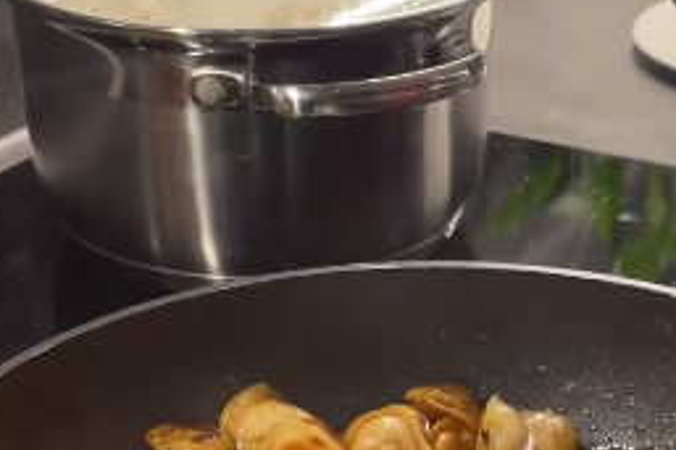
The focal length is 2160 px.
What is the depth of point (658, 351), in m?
0.783
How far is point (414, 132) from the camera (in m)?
0.810
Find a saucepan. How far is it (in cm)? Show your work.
Position in the image: (256, 64)
Edge pixels: (19, 53), (482, 80)
Apparent size = √((482 - 19)² + (80 - 53)²) = 464 px
Real size ≈ 17.4 cm
Depth = focal length · real size / apparent size = 2160 · 17.4 / 464 = 81.0 cm
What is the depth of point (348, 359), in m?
0.795
